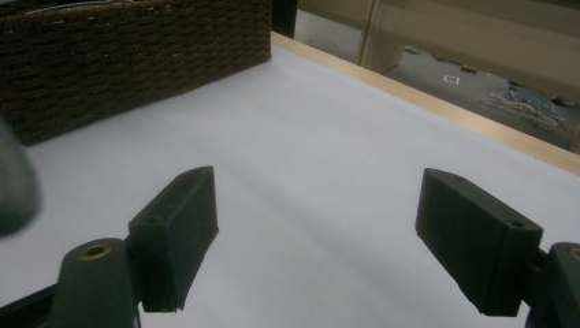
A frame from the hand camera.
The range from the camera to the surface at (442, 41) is one thousand four hundred sixty-eight millimetres.
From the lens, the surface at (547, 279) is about sixty-four millimetres away.
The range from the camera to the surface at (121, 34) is three hundred thirty millimetres.
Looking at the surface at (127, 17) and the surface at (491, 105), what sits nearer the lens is the surface at (127, 17).
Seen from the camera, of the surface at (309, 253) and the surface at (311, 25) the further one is the surface at (311, 25).
